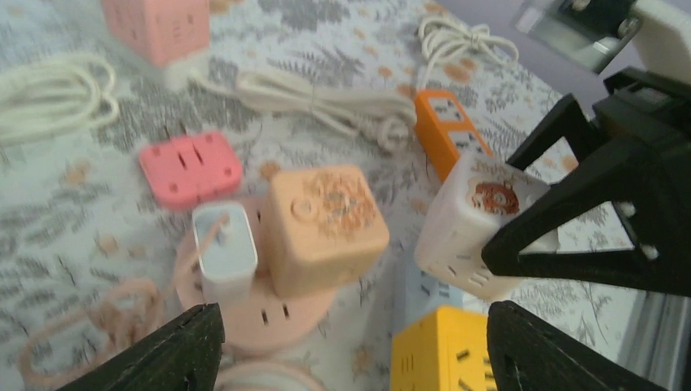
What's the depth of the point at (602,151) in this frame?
135 millimeters.
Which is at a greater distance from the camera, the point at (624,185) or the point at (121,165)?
The point at (121,165).
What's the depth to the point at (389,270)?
278 millimeters.
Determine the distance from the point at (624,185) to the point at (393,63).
370 millimeters.
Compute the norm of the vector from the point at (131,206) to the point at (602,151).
277 millimeters.
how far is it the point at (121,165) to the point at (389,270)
220 millimeters.
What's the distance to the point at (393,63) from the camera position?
454 millimeters.
